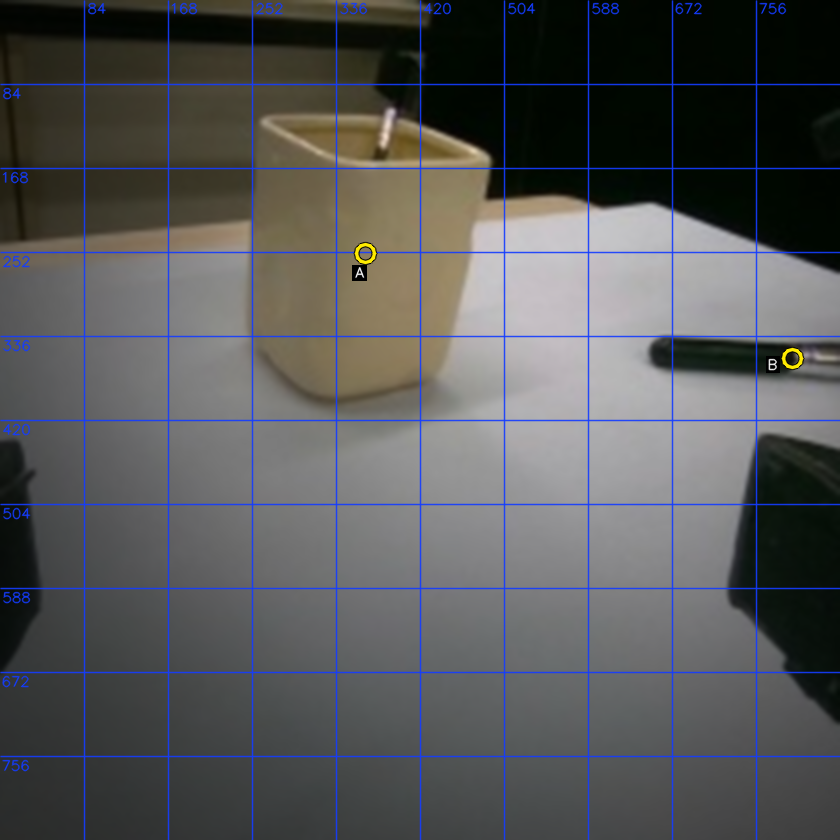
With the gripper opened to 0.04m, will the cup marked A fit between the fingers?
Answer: no
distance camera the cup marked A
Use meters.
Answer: 0.302m, roughly.
